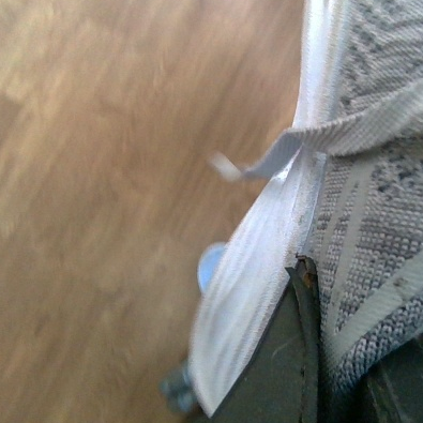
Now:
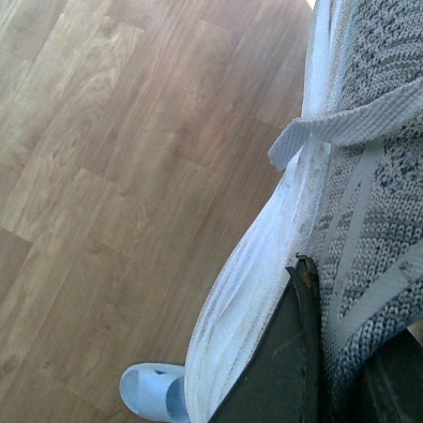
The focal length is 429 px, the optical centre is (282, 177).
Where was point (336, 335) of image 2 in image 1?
on the gripper
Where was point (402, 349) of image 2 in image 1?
on the gripper
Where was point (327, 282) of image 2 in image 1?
on the gripper
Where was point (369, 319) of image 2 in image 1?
on the gripper
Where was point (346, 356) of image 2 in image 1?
on the gripper
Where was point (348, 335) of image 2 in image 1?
on the gripper
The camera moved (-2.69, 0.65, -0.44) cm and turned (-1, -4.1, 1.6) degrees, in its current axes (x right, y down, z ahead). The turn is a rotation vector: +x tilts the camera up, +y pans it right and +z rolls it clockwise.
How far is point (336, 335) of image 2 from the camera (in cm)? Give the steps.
Same point in image 1: it moves with the camera, so can't triangulate
Depth by eye ≈ 7.0 cm
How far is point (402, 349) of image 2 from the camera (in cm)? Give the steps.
Same point in image 1: it moves with the camera, so can't triangulate
Depth by eye ≈ 6.5 cm
